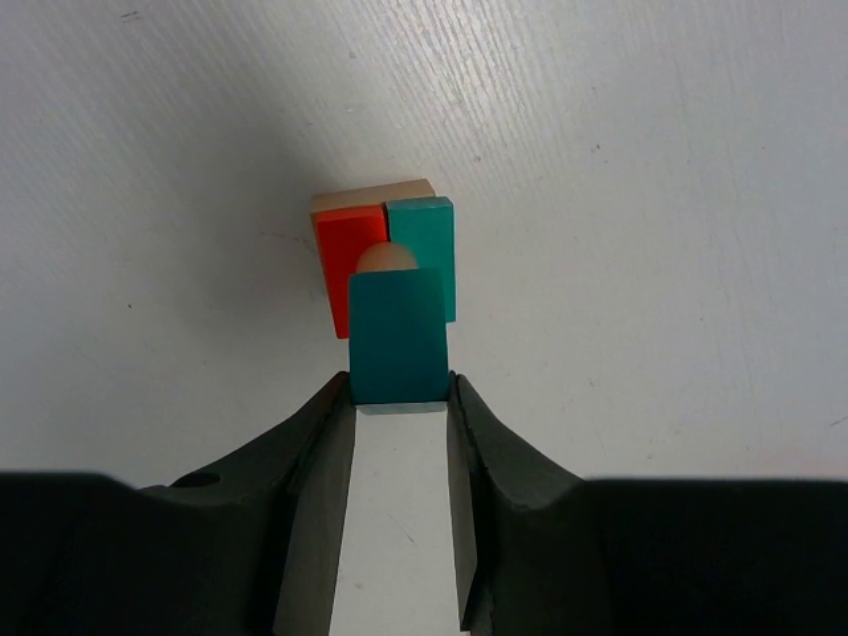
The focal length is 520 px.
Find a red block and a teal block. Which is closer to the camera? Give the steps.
Red block: at (346, 232), depth ≈ 19.2 cm
Teal block: at (399, 331), depth ≈ 13.4 cm
Compare the depths: 13.4 < 19.2
Answer: teal block
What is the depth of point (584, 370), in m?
0.284
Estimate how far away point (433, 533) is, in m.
0.330
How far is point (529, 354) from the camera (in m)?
0.274
